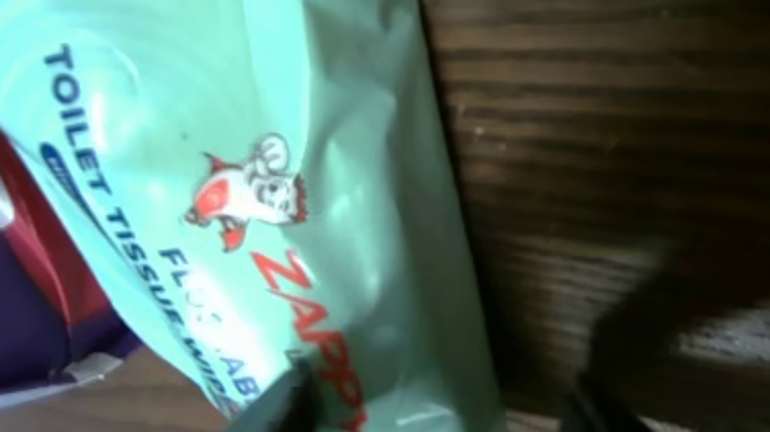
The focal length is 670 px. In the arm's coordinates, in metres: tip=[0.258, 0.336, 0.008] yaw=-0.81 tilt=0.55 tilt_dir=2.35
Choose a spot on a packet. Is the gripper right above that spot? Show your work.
Packet: pixel (175, 3)
Going straight down, the gripper lands at: (432, 406)
Gap right in the picture ≈ -0.035 m
Gap up in the picture ≈ 0.054 m
Picture right, in the arm's axes = (cos(yaw), sin(yaw)) = (cos(-0.81), sin(-0.81)) = (0.689, -0.724)
Picture up, in the arm's axes = (-sin(yaw), cos(yaw)) = (0.724, 0.689)
Move = gap right · picture right + gap up · picture up = -0.035 · (0.689, -0.724) + 0.054 · (0.724, 0.689) = (0.015, 0.063) m
Goal = tip + move = (0.258, 0.336) + (0.015, 0.063) = (0.273, 0.399) m
Length of the move = √(0.015² + 0.063²) = 0.065 m
Lined up (within 0.02 m)? 0.065 ≥ 0.02, so no
